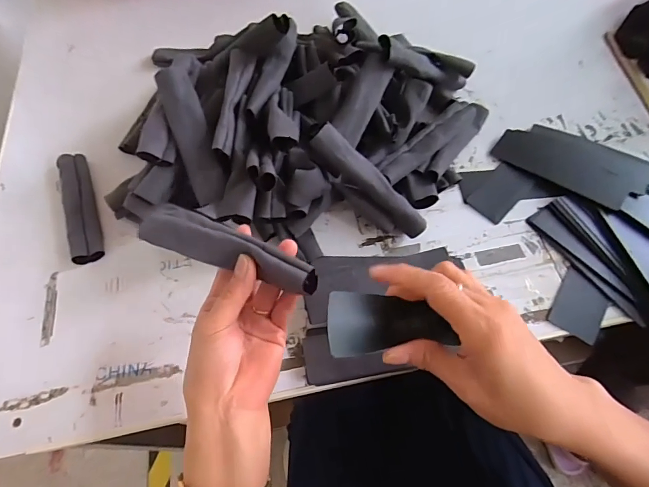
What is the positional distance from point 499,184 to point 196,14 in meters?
0.557

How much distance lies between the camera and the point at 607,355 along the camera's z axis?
0.786m

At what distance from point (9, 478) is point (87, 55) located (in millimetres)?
1106

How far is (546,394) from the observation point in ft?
0.785

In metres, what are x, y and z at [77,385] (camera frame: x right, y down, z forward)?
(-0.237, 0.137, 0.384)

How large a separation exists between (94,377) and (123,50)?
491 mm

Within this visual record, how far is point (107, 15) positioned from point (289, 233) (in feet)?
1.706

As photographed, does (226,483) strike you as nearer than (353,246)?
Yes

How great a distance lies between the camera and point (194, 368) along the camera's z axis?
0.941ft

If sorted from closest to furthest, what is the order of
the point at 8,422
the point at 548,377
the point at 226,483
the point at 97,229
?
the point at 548,377
the point at 226,483
the point at 8,422
the point at 97,229

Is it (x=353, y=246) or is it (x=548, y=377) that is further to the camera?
(x=353, y=246)

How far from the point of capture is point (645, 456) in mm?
262

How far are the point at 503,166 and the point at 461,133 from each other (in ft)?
0.214

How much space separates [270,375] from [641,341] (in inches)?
28.98

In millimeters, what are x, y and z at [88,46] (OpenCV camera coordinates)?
(-356, -297, 603)

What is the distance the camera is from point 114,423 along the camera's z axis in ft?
1.210

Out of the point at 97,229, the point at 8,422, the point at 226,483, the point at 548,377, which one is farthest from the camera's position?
the point at 97,229

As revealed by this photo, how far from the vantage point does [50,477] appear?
3.391 ft

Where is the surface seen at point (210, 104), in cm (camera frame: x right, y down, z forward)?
(-12.6, -15.4, 44.3)

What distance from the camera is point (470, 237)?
0.441m

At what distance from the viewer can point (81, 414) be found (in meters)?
0.370

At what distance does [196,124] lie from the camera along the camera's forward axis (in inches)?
16.56
